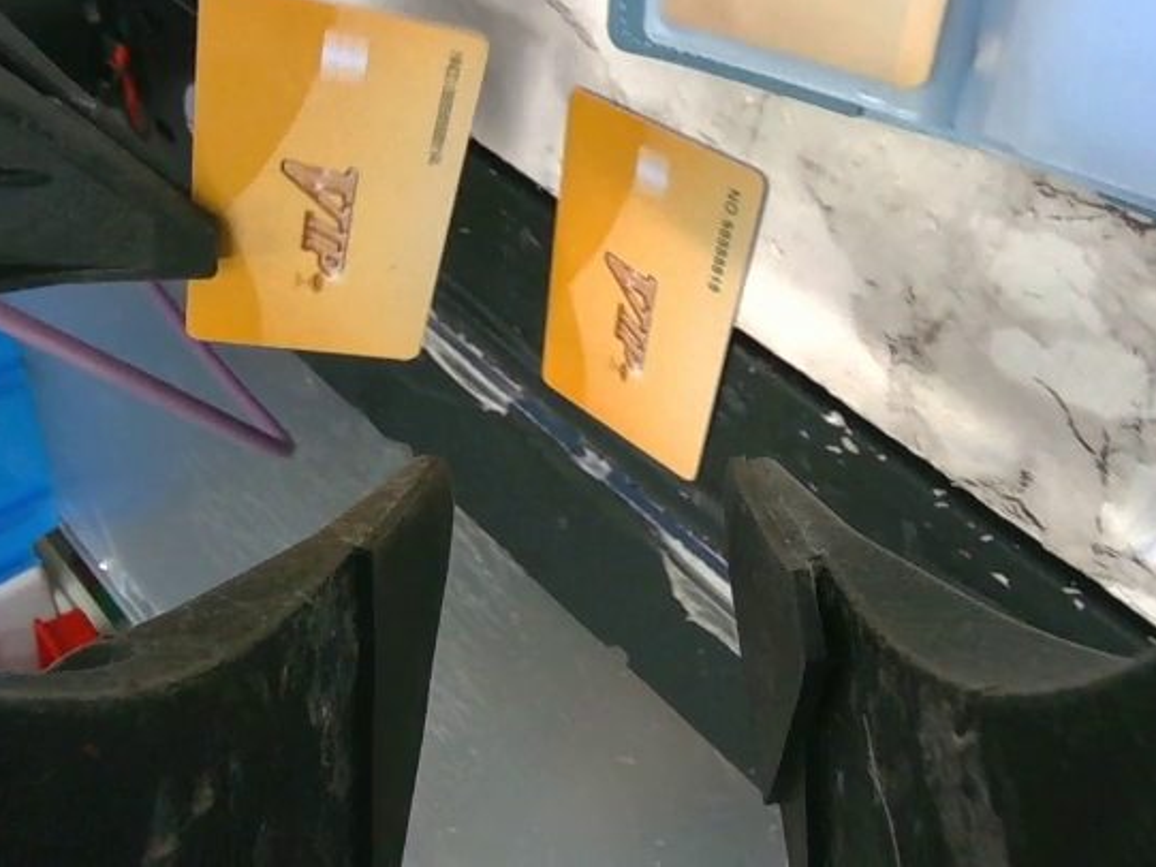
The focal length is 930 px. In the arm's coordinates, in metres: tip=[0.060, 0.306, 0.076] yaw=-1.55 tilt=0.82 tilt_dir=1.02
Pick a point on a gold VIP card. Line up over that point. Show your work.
Gold VIP card: pixel (340, 86)
Going straight down, the gripper lands at: (807, 341)
Offset right in the image ~ -0.074 m
Offset up in the image ~ 0.052 m
Image right, in the arm's axes = (cos(yaw), sin(yaw)) = (cos(-1.55), sin(-1.55)) = (0.021, -1.000)
Image up, in the arm's axes = (-sin(yaw), cos(yaw)) = (1.000, 0.021)
Move = offset right * image right + offset up * image up = -0.074 * (0.021, -1.000) + 0.052 * (1.000, 0.021) = (0.050, 0.075) m
New position = tip + move = (0.060, 0.306) + (0.050, 0.075) = (0.110, 0.381) m
Length of the move = sqrt(0.050**2 + 0.075**2) = 0.090 m
Lined up before moving (within 0.02 m)? 0.090 >= 0.02, so no
